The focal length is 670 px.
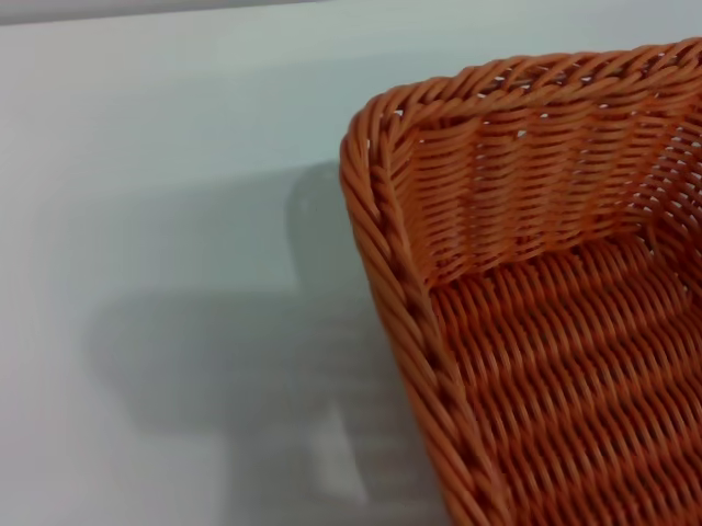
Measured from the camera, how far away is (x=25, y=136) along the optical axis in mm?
321

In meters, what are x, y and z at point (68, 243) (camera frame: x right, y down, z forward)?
(-0.122, -0.010, 0.300)

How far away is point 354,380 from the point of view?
0.291 metres

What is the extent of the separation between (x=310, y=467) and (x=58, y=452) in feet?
0.322

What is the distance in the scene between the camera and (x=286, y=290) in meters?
0.305

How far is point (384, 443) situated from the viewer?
28.1cm

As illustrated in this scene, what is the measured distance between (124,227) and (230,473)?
0.122m

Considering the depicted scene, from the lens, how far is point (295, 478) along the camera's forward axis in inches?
10.59

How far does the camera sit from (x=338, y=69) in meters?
0.364

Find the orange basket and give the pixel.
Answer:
[527,330]

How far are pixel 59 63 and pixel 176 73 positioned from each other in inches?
2.27

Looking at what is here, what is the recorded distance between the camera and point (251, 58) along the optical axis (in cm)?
35.9

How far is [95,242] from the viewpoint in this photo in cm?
30.2

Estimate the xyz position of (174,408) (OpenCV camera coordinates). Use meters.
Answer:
(-0.069, 0.058, 0.275)

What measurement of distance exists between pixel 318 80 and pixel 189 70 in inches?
2.66
